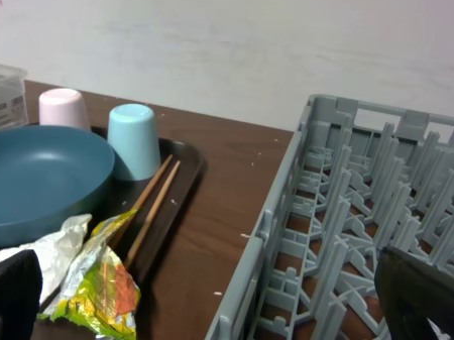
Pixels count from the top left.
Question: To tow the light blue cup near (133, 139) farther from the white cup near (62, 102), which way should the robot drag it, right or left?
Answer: Right

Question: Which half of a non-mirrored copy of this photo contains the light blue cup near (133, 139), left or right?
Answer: Left

